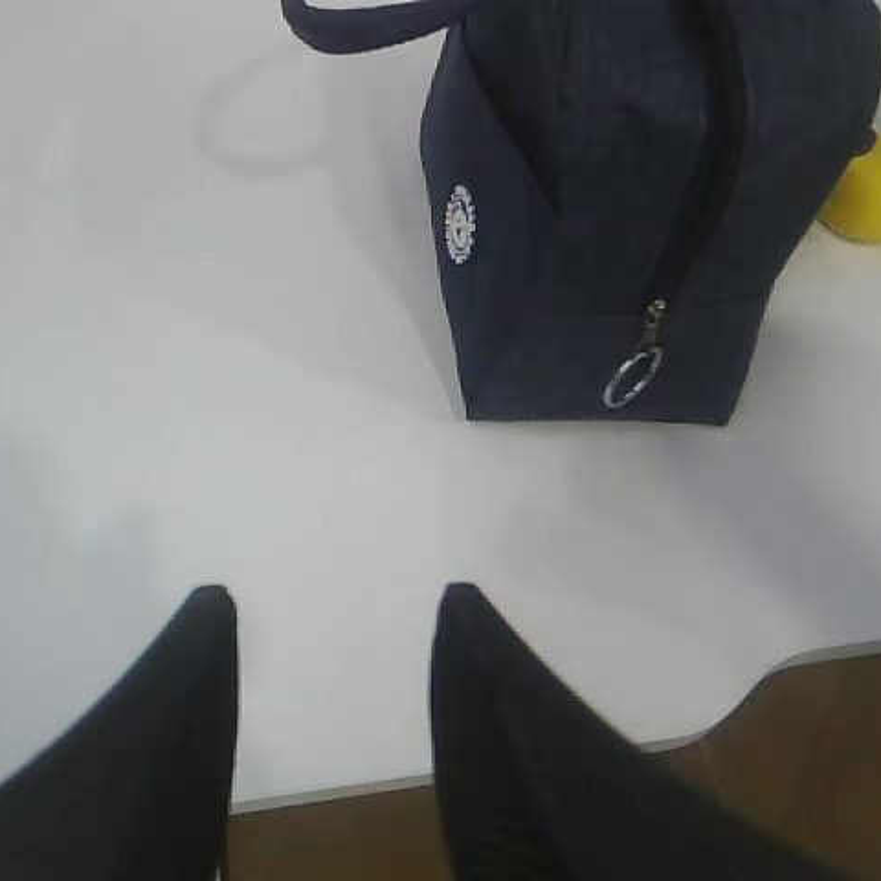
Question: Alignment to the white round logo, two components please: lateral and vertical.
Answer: 6.6 cm to the right and 0.5 cm up, then it's aligned.

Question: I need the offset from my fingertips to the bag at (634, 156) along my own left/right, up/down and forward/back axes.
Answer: Roughly 11.4 cm to the right, 4.3 cm up and 25.3 cm forward.

